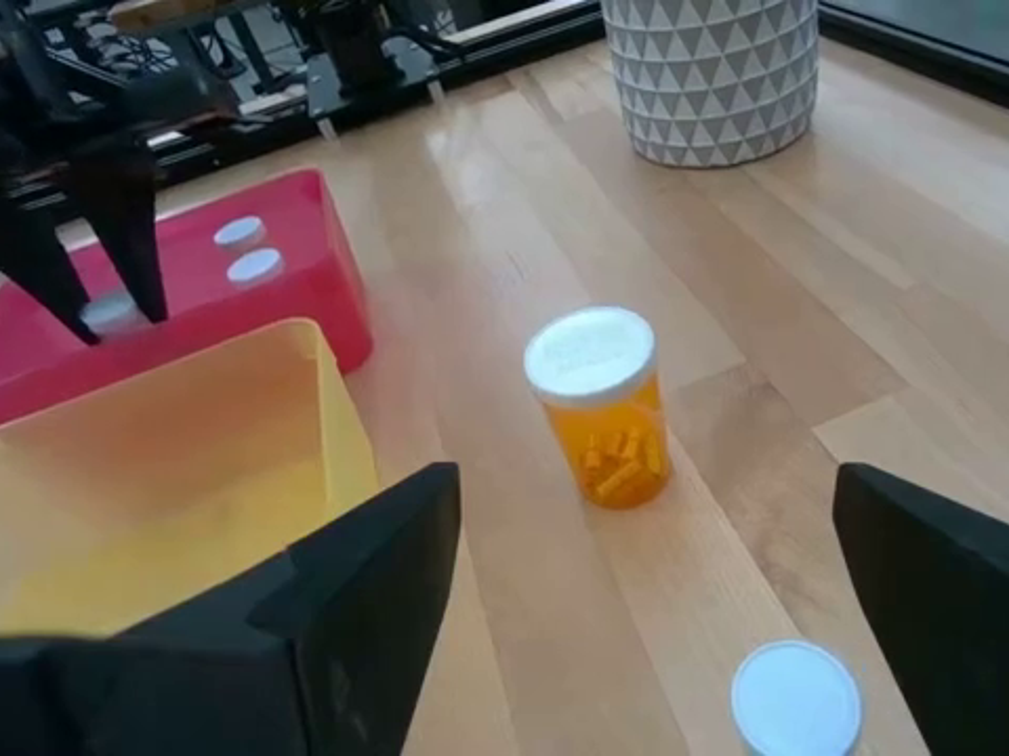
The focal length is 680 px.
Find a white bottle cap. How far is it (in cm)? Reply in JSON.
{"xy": [259, 265], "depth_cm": 33.2}
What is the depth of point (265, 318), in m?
0.322
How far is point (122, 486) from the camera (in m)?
0.295
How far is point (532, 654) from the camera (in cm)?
22.3
